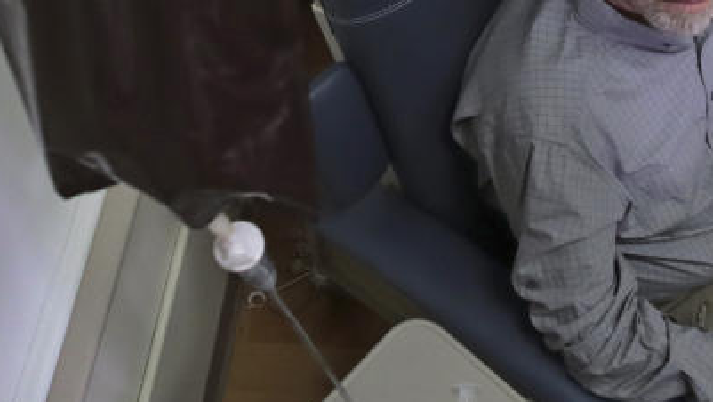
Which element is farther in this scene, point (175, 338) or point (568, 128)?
point (175, 338)

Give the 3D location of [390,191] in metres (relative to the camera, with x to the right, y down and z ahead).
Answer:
(0.04, -0.01, 1.35)

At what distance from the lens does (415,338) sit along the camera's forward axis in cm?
116

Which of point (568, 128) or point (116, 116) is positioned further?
point (568, 128)

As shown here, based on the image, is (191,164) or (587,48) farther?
(587,48)

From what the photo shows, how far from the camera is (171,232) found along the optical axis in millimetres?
1617

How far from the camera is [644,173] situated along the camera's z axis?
1.27 meters

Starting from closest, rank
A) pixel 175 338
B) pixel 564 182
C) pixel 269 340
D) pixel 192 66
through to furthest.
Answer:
pixel 192 66 < pixel 564 182 < pixel 175 338 < pixel 269 340

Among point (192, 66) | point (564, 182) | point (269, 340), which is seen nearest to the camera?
point (192, 66)

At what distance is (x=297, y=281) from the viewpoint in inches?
77.4

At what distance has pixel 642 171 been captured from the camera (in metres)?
1.26

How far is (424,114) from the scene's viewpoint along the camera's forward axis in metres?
1.28

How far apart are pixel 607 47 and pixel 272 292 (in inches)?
25.9

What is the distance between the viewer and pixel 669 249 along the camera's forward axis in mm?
1379

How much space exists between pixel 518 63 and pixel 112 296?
651mm

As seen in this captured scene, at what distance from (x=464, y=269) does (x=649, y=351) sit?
0.73ft

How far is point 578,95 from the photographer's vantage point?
1181mm

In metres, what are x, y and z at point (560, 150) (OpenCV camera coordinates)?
(0.23, -0.06, 1.16)

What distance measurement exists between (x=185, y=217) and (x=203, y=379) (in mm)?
1272

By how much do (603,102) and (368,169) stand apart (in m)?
0.30

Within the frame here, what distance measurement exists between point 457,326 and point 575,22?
397mm

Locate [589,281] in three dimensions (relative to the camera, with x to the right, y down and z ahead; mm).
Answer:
(256, 88, 1155)

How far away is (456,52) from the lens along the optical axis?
1.27 m
